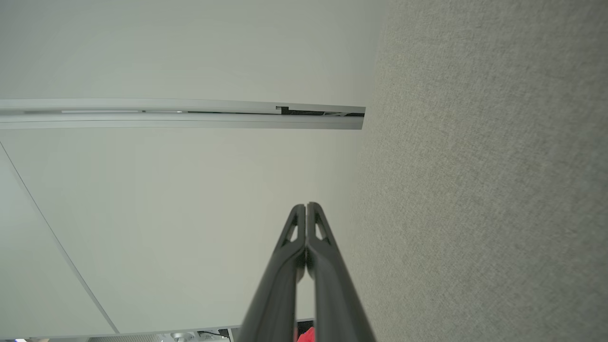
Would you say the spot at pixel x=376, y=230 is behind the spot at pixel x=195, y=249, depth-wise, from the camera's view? no
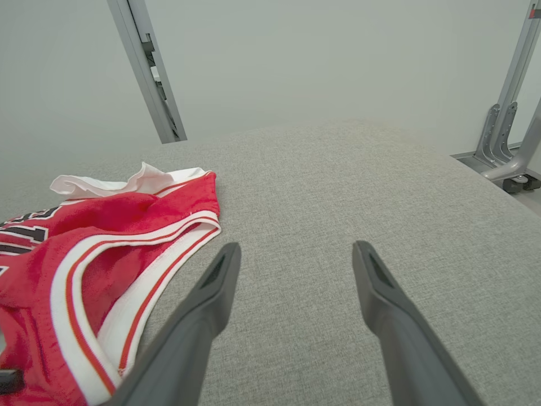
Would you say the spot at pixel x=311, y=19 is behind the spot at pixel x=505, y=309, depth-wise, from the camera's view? yes
